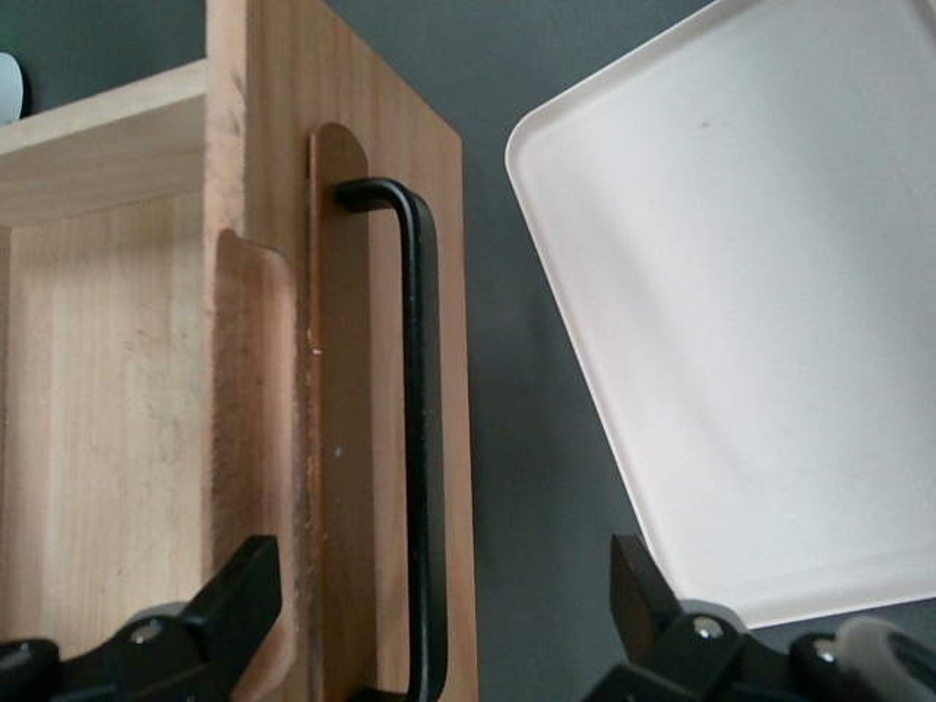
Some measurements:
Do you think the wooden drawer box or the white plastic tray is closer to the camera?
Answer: the wooden drawer box
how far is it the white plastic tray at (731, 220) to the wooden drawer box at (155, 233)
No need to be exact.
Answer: 35 centimeters
